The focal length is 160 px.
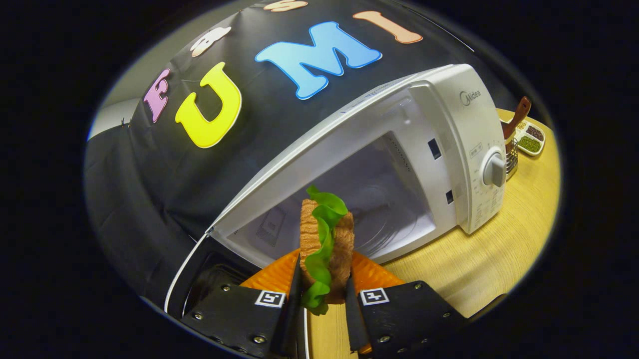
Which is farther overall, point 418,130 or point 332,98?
point 332,98

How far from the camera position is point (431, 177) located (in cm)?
13.8

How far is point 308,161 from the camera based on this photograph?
132mm

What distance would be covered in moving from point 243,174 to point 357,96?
1.526 feet

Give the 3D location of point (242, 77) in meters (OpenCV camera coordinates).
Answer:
(-0.259, -0.397, 0.370)

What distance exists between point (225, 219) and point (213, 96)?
20.21 inches

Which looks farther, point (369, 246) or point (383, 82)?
point (383, 82)

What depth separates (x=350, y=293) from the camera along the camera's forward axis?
0.076 metres

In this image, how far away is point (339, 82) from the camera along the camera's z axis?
15.22 inches

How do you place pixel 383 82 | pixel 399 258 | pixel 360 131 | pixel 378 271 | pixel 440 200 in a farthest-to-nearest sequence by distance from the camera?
1. pixel 383 82
2. pixel 399 258
3. pixel 440 200
4. pixel 360 131
5. pixel 378 271

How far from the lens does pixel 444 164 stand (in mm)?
127

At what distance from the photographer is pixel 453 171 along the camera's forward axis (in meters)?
0.128

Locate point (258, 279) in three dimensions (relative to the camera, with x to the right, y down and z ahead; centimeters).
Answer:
(-4.2, 7.4, 8.4)

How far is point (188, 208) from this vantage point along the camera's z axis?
53.6cm

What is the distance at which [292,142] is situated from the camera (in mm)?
462

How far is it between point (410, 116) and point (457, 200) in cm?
14.0

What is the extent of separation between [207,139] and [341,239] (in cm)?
56.9

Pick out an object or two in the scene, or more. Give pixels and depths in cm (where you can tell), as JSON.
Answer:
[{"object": "light wood-grain counter", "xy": [464, 269]}, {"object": "white microwave oven", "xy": [449, 130]}, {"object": "wire holder", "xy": [511, 155]}, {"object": "sandwich", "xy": [326, 244], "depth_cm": 10.2}, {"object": "divided dish", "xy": [530, 139]}]
